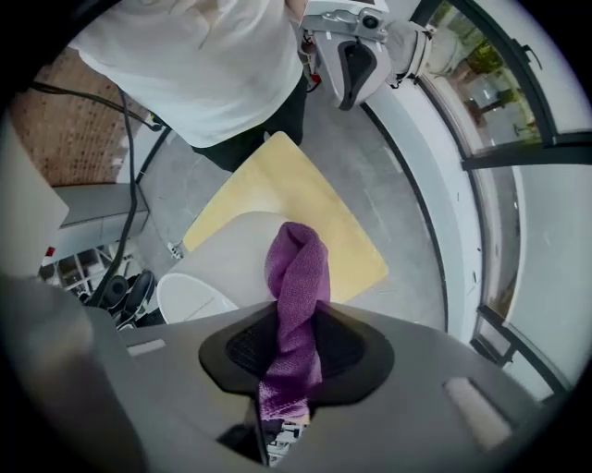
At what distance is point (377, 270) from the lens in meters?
0.46

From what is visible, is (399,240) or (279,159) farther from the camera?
(399,240)

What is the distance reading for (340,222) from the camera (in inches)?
17.28

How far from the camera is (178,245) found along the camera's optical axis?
1.27 metres

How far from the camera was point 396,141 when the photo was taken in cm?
83.6

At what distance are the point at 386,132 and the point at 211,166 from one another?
1.51 meters

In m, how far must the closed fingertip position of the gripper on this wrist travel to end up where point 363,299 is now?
1.46

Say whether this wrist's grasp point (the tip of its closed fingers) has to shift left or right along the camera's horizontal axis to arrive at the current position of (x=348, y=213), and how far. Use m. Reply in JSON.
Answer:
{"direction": "right", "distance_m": 0.164}

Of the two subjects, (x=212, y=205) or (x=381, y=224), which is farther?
(x=381, y=224)

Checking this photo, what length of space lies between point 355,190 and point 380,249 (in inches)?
22.49

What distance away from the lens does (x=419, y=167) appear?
31.08 inches

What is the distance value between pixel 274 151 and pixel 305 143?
2.508 feet

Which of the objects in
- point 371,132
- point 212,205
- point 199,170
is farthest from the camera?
point 199,170

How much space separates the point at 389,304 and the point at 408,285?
0.28m

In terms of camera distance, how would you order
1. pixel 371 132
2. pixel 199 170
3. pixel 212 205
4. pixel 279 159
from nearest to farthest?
pixel 279 159, pixel 212 205, pixel 371 132, pixel 199 170

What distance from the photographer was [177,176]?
110.5 centimetres

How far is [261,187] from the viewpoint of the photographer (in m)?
0.45

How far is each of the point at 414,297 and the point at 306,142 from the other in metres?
1.90

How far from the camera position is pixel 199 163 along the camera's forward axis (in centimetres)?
106.4

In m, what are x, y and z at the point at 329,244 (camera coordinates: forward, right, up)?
(0.460, 0.103, -0.035)

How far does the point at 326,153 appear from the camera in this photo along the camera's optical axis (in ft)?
3.33

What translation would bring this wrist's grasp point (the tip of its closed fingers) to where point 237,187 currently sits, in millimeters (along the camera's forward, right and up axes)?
(352, -210, 215)

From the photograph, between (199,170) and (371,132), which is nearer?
(371,132)

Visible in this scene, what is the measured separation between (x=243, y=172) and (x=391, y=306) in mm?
1760

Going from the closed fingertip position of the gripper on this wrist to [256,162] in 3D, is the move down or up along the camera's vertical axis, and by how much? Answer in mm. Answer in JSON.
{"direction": "up", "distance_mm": 292}

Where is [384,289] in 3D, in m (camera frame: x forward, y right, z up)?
(1.224, 0.855, -0.560)

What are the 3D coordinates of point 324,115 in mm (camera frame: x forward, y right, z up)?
(937, 207, 975)
